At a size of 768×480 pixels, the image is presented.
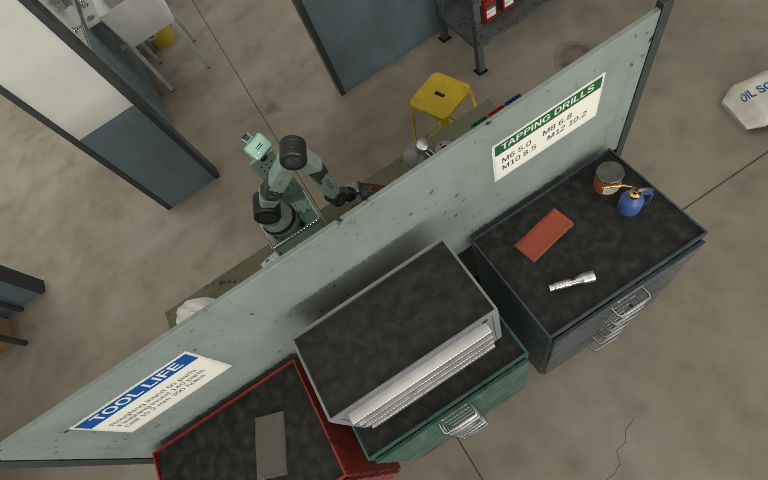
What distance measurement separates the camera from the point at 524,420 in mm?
2363

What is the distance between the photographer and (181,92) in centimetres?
427.0

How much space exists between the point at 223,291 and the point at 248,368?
0.639 m

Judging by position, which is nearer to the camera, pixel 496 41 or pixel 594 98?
pixel 594 98

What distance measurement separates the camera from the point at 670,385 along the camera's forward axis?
225.7 cm

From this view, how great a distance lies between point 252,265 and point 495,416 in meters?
1.513

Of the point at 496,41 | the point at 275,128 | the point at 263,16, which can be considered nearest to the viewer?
the point at 496,41

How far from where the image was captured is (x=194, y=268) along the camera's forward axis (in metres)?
3.356

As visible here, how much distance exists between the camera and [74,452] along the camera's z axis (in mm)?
1543

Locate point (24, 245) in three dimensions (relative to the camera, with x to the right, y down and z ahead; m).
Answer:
(-3.171, 0.049, 3.957)

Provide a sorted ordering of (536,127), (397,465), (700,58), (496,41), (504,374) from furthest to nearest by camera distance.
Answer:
(496,41), (700,58), (397,465), (504,374), (536,127)

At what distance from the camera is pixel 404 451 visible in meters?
1.738

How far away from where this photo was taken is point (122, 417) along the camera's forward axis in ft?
4.987

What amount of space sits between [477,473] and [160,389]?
163.7 cm

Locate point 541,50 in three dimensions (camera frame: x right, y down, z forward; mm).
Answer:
(1176, -1414, 3348)

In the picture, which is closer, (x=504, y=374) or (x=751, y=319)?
(x=504, y=374)

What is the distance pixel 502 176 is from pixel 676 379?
1549mm

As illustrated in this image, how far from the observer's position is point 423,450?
2055 millimetres

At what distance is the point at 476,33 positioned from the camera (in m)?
3.075

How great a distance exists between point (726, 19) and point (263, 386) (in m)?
3.711

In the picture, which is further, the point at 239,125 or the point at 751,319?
the point at 239,125

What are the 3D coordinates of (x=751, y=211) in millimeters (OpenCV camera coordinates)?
(2045, -159, 2497)

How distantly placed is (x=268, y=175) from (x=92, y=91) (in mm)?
1742
